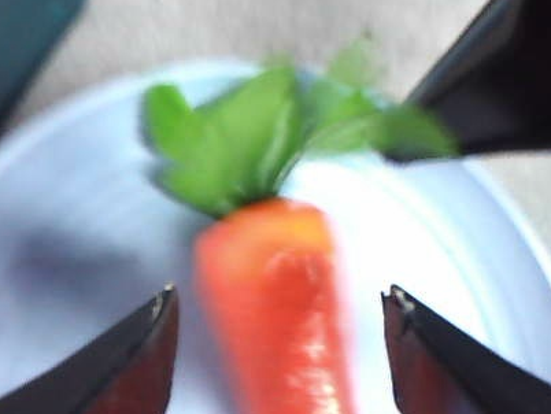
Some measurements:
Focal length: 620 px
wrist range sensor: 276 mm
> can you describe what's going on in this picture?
a shiny orange-red carrot with green leaves is sitting on a pale, round plate, with dark gripper fingers on either side of it near the bottom. another black object pokes in from the upper right, and there's a dark teal thing in the top left corner. the photo is fairly blurry.
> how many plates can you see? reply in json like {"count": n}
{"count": 1}
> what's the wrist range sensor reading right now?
the wrist range sensor reads 276 mm.
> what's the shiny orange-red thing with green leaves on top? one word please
carrot
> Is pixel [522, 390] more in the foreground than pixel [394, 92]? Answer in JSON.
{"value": true}
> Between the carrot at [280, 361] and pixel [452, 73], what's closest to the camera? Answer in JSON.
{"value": "carrot at [280, 361]"}
